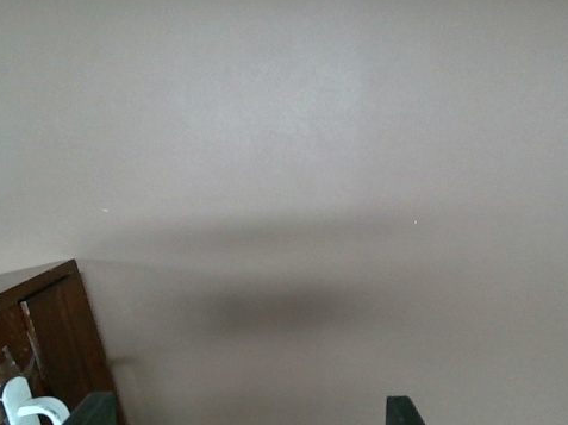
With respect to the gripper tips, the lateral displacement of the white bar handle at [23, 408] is 0.19m to the left.
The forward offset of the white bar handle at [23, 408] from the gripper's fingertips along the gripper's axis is 0.17m.
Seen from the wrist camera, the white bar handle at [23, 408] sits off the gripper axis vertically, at 0.11m down.
